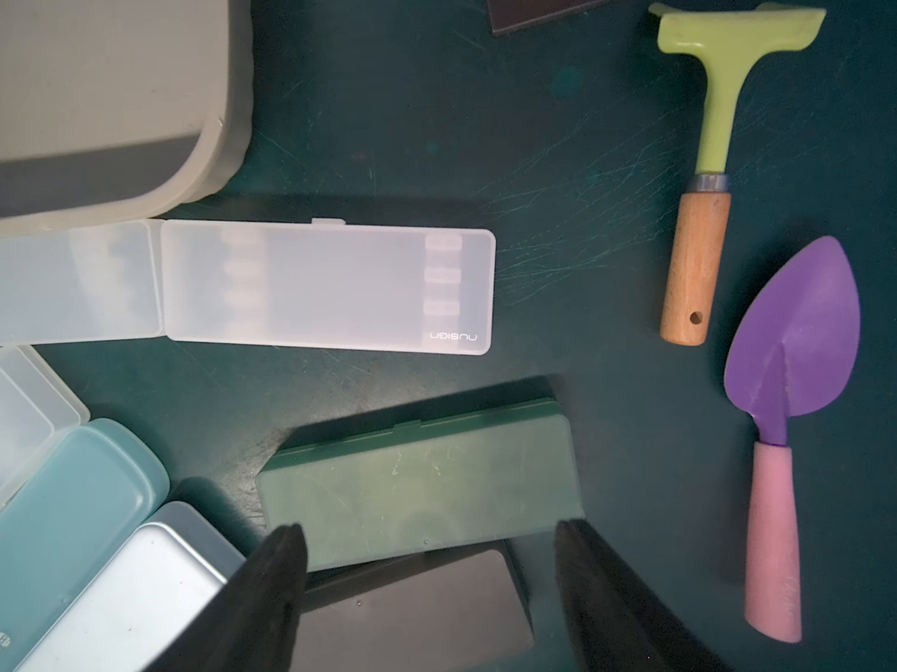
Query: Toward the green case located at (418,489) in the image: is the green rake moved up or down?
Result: down
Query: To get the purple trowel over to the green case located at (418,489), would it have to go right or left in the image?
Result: left
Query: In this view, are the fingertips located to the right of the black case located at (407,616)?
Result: yes
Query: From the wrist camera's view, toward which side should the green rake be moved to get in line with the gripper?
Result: left
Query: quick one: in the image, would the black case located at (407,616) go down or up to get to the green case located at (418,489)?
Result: up
